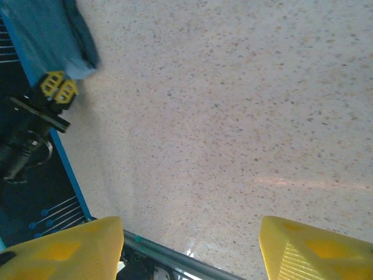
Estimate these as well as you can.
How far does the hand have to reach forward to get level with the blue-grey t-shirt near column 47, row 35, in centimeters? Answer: 36.3cm
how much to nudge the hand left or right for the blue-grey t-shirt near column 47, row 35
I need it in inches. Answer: left by 9.7in
